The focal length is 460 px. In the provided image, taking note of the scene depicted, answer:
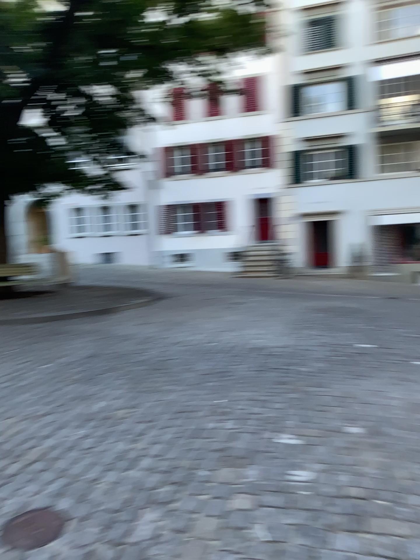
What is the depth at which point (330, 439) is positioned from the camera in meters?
3.02

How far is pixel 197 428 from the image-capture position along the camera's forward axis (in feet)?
10.6

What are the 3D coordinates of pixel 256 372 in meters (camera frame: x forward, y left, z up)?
(4.59, -0.46, -0.97)

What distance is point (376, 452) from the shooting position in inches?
111

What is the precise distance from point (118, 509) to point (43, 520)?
1.14ft

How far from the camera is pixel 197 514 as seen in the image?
2.23 metres

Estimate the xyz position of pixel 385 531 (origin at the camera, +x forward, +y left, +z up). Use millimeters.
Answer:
(2080, -790, -1157)

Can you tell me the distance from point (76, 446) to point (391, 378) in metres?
2.91

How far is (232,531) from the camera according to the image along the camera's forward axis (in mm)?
2098

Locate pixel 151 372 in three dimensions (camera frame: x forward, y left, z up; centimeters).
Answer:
(466, 59, -99)

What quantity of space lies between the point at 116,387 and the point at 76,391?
1.12 feet

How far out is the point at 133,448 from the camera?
9.61 feet

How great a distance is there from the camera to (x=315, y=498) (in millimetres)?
2334

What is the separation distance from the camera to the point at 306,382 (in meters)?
4.22

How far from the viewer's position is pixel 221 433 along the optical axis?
3137 mm
